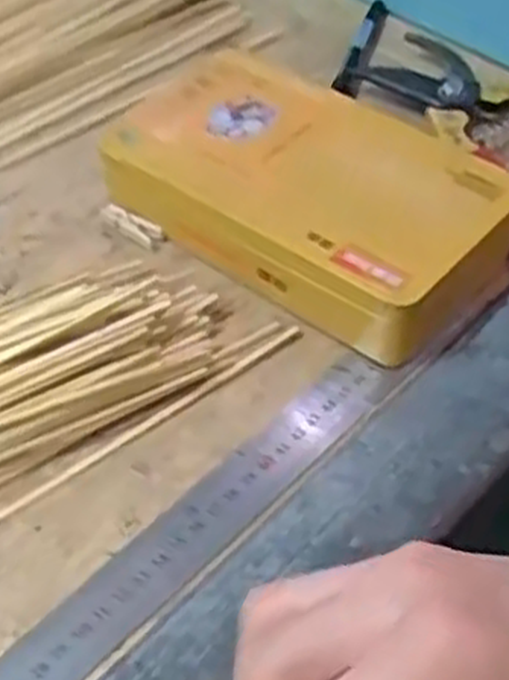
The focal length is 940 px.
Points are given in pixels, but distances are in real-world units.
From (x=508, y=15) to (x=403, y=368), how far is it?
0.346 meters

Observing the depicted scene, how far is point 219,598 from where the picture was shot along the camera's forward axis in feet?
1.110

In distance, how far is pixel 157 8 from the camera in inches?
23.71

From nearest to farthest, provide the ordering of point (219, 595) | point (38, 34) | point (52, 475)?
1. point (219, 595)
2. point (52, 475)
3. point (38, 34)

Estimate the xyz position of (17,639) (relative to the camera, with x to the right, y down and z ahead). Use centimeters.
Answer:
(-8.6, 10.9, 33.3)

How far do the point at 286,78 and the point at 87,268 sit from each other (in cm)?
13.6

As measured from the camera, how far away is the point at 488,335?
0.425m

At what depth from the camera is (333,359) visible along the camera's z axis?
0.419 meters

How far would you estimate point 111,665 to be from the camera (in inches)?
12.67

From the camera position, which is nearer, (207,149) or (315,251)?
(315,251)

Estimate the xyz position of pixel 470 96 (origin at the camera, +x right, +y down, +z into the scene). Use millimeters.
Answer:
(114, -126, 515)

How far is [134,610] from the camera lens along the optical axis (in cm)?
33.7

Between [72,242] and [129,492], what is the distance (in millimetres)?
146

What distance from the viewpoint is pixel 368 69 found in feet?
1.767

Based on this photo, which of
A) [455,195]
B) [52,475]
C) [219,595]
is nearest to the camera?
[219,595]

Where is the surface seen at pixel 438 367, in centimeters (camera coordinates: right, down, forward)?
(8.0, 1.2, 41.3)

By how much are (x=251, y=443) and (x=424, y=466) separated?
2.80 inches

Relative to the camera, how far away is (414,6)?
70.7cm

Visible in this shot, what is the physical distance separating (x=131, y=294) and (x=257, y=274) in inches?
2.38

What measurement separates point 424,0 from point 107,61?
242 mm

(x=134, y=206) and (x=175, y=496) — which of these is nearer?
(x=175, y=496)

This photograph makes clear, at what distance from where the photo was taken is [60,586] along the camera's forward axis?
347 millimetres
